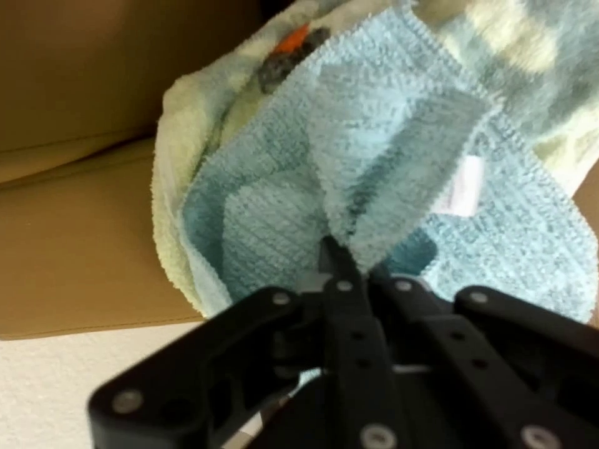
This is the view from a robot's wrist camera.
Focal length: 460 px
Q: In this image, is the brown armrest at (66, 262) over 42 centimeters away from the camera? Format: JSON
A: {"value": false}
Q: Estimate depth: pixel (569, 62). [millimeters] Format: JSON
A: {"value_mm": 185}
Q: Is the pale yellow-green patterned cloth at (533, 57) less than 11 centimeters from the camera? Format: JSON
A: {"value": false}
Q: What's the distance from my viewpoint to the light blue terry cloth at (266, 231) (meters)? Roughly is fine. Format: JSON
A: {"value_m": 0.18}
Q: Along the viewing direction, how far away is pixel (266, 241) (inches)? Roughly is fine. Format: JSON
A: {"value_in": 7}
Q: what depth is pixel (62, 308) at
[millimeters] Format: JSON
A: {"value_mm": 260}
